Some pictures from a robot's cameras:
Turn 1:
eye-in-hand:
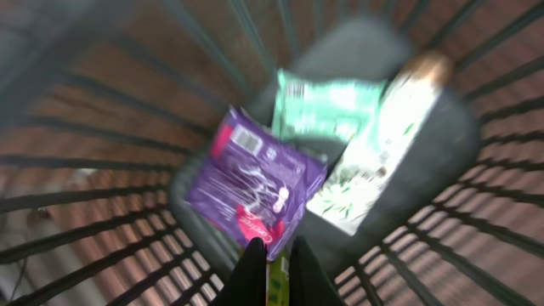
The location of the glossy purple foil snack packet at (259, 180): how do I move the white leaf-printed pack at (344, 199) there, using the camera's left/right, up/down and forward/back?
9.4 centimeters to the left / 2.4 centimeters up / 1.4 centimeters back.
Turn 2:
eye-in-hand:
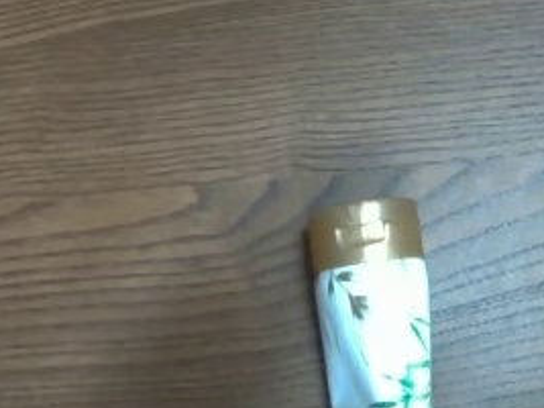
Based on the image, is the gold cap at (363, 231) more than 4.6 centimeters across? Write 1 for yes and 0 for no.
0
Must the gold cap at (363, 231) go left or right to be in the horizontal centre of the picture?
Left.
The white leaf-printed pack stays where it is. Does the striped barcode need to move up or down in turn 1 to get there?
Down.
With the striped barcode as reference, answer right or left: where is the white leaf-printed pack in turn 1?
Right.
